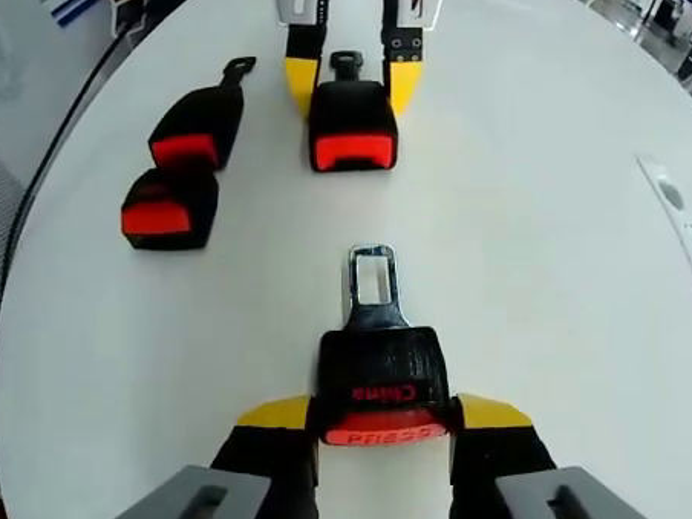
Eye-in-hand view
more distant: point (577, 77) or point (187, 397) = point (577, 77)
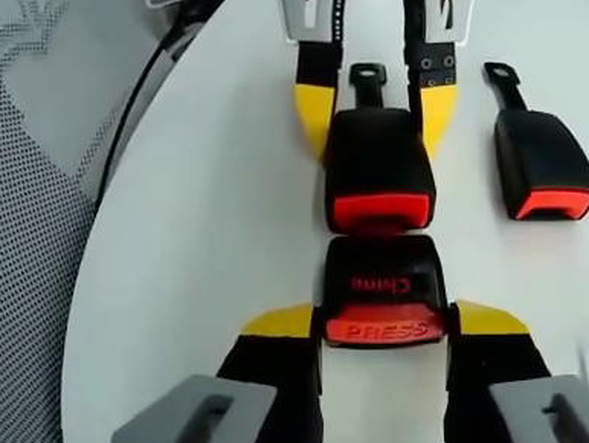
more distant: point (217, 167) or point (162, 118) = point (162, 118)
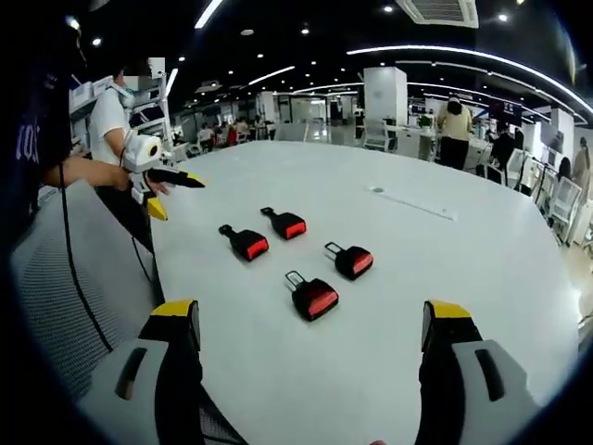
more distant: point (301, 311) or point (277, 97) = point (277, 97)
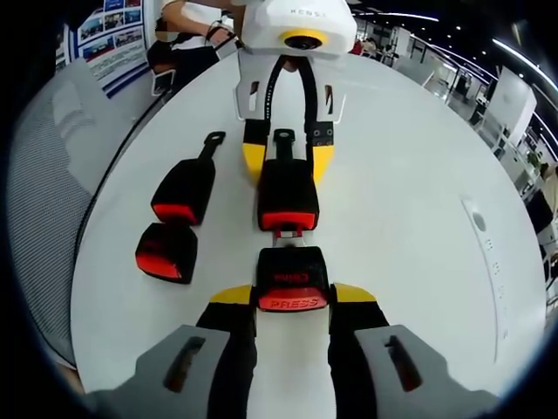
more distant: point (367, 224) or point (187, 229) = point (367, 224)
